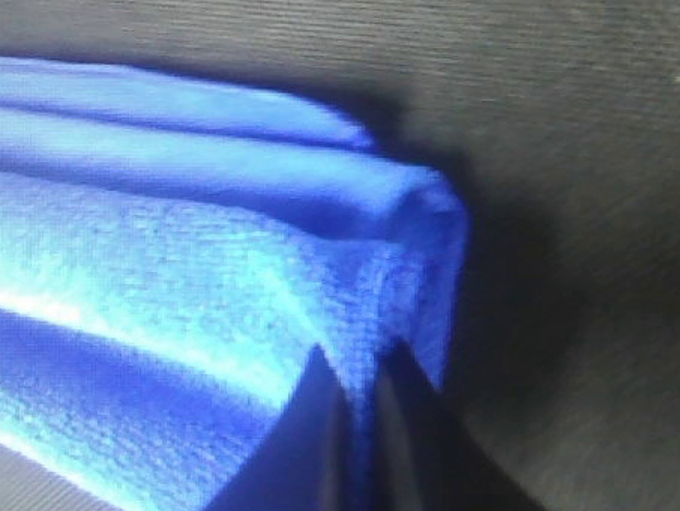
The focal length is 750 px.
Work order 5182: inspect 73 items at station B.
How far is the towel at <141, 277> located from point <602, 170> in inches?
3.5 in
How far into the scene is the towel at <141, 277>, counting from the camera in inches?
5.9 in
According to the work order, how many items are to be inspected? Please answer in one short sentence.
The work order calls for 73 items to be inspected.
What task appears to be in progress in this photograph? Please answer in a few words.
Handling or folding fabric
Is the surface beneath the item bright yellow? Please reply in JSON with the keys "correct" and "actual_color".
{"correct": false, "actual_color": "dark grey"}
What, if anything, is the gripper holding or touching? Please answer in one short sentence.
The gripper appears to be touching or gripping the edge of a piece of cloth.
